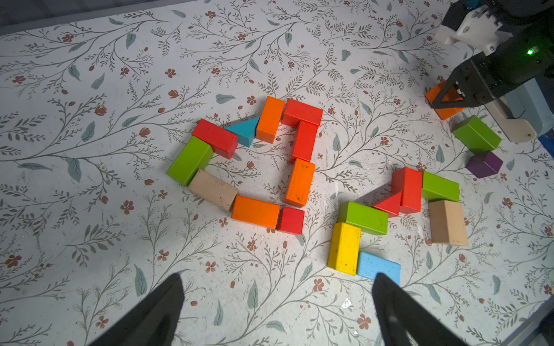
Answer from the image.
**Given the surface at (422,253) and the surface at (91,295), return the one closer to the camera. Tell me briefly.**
The surface at (91,295), I think.

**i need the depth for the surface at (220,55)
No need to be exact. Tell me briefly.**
Roughly 35 cm from the viewpoint.

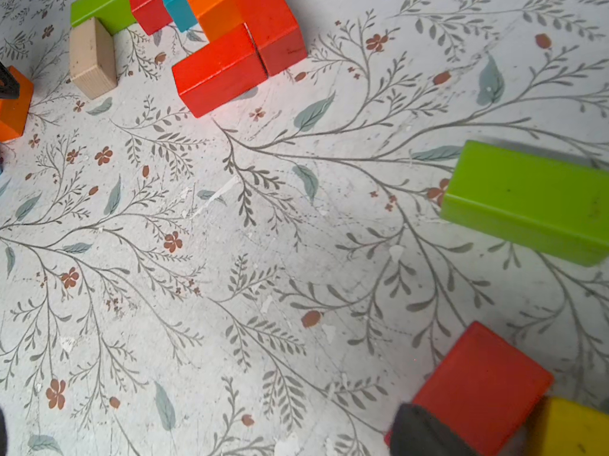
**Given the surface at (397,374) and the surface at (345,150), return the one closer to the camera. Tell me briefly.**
The surface at (397,374), I think.

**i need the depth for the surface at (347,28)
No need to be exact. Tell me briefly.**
Roughly 28 cm from the viewpoint.

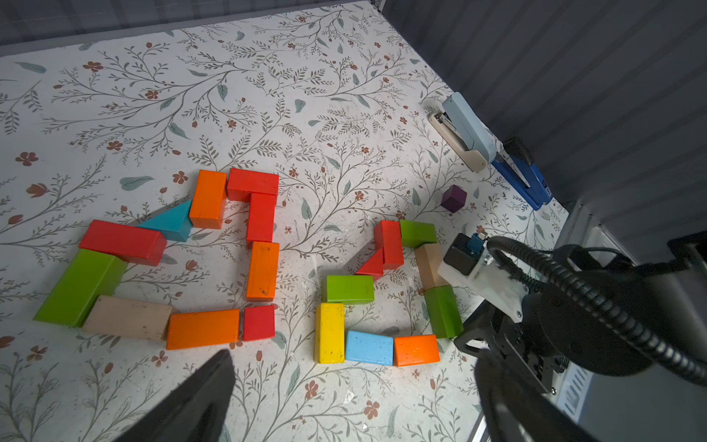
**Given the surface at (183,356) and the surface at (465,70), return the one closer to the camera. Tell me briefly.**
The surface at (183,356), I think.

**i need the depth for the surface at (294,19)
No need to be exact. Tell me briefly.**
Roughly 52 cm from the viewpoint.

